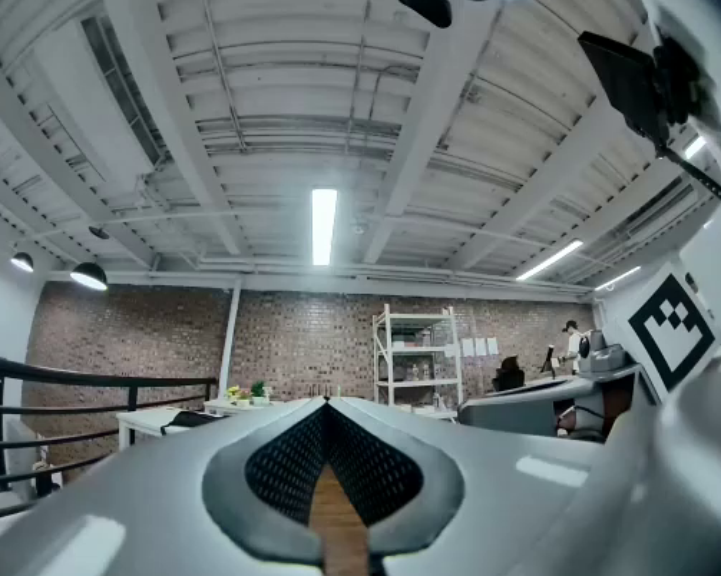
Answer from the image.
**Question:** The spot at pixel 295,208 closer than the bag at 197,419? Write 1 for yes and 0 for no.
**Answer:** 0

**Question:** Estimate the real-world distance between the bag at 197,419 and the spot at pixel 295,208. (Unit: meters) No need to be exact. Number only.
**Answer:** 2.2

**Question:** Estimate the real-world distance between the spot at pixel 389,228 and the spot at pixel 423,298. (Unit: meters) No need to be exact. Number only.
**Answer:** 1.7

